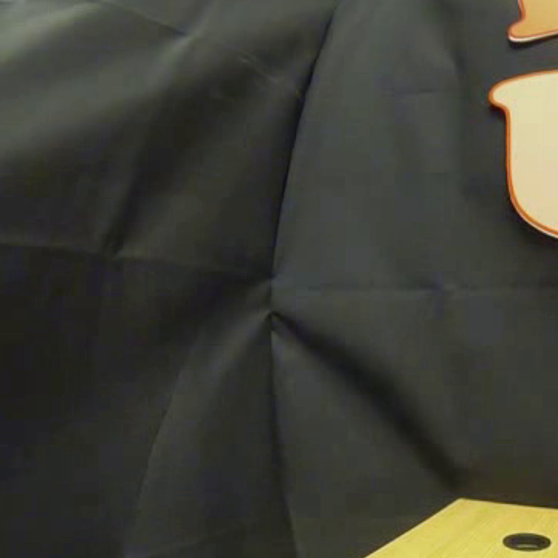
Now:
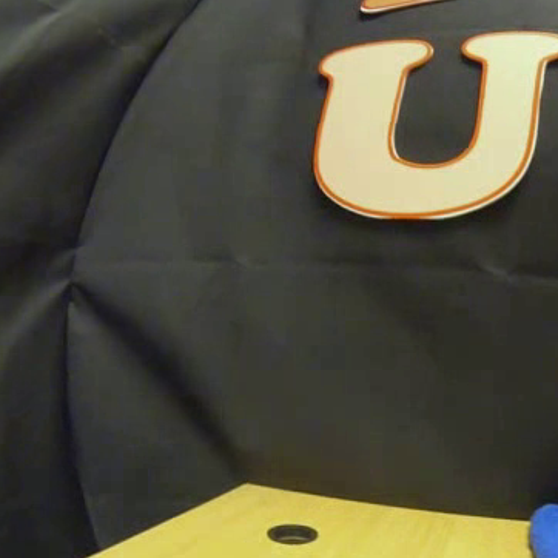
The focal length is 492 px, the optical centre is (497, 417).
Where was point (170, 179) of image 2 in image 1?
[360, 210]
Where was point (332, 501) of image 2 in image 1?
[548, 511]
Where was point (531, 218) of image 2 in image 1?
out of view
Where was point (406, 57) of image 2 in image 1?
out of view
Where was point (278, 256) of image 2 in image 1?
[489, 281]
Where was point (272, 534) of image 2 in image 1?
[507, 542]
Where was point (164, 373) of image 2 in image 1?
[378, 396]
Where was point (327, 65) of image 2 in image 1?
[497, 95]
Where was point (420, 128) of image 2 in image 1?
out of view
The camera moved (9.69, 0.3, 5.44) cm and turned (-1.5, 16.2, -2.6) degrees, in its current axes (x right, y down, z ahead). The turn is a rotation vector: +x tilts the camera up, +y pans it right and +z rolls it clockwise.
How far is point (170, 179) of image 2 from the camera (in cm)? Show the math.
Same point in image 1: (360, 210)
Lens distortion: too large to triangulate
Depth ≈ 48.0 cm
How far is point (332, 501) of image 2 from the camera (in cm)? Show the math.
Same point in image 1: (548, 511)
Lens distortion: too large to triangulate
Depth ≈ 62.0 cm
